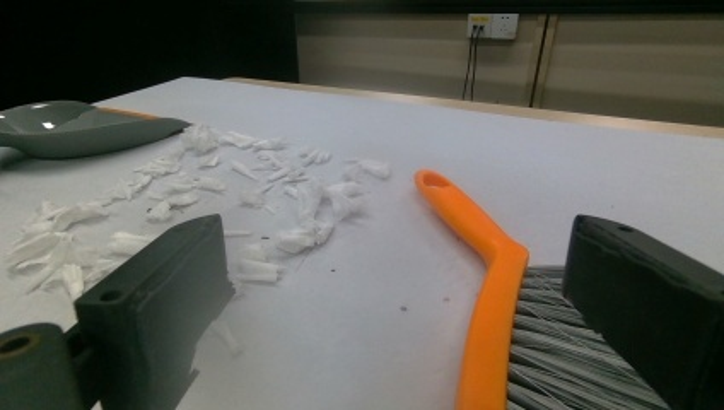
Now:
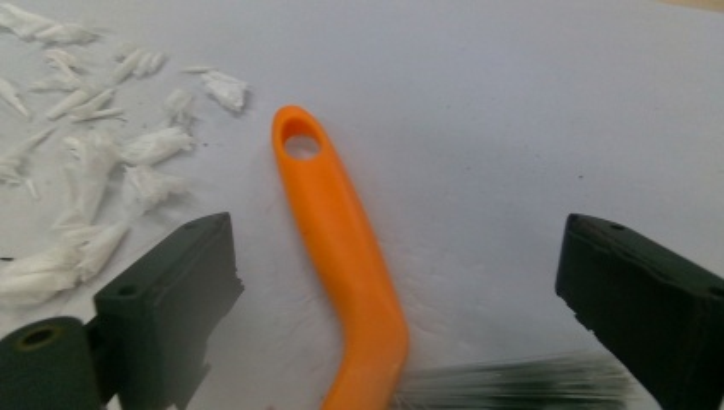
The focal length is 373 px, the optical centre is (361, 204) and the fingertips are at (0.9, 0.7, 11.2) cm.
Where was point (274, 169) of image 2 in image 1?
[418, 199]
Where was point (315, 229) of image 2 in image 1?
[455, 218]
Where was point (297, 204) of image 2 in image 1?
[441, 208]
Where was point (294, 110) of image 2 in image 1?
[427, 170]
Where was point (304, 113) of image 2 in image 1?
[433, 172]
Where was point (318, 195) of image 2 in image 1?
[454, 202]
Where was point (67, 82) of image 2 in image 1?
[277, 165]
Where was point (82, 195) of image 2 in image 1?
[309, 207]
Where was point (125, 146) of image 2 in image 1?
[326, 187]
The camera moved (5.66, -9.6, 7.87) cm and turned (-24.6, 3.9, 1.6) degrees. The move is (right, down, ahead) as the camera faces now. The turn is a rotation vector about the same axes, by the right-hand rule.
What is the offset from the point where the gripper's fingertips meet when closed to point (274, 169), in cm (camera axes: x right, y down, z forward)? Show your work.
Same point in image 1: (418, 199)
Lens distortion: small
Without the rotation = (418, 199) rotated by (24.6, -3.9, -1.6) degrees = (394, 26)
Parallax in y = 26 - 169 = -143 px
Pixels from centre = 26 - 204 = -178 px
Depth = (focal length × move down - pixels from centre × move ahead) / parallax = (373 × (-9.6) - (-178) × 7.87) / (-143) = (-3580.8 - (-1400.86)) / (-143) = -2179.94 / (-143) = 15.2 cm
Right of the camera = (x - centre x) × depth / focal length = (274 - 361) × 15.2 / 373 = -3.5 cm
Down from the camera = (y - centre y) × depth / focal length = (169 - 204) × 15.2 / 373 = -1.4 cm
From the fingertips = (right, down, depth) - fingertips = (-3.5, -1.4, 15.2) - (0.9, 0.7, 11.2) = (-4.4, -2.1, 4.0) cm
Would the fingertips close on that exact spot? no
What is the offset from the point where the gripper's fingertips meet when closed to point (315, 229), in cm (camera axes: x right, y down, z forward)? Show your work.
Same point in image 1: (455, 218)
Lens distortion: small
Without the rotation = (455, 218) rotated by (24.6, -3.9, -1.6) degrees = (433, 48)
Parallax in y = 48 - 229 = -181 px
Pixels from centre = 48 - 204 = -156 px
Depth = (focal length × move down - pixels from centre × move ahead) / parallax = (373 × (-9.6) - (-156) × 7.87) / (-181) = (-3580.8 - (-1227.72)) / (-181) = -2353.08 / (-181) = 13.0 cm
Right of the camera = (x - centre x) × depth / focal length = (315 - 361) × 13.0 / 373 = -1.6 cm
Down from the camera = (y - centre y) × depth / focal length = (229 - 204) × 13.0 / 373 = 0.9 cm
From the fingertips = (right, down, depth) - fingertips = (-1.6, 0.9, 13.0) - (0.9, 0.7, 11.2) = (-2.5, 0.2, 1.8) cm
Would the fingertips close on that exact spot? no
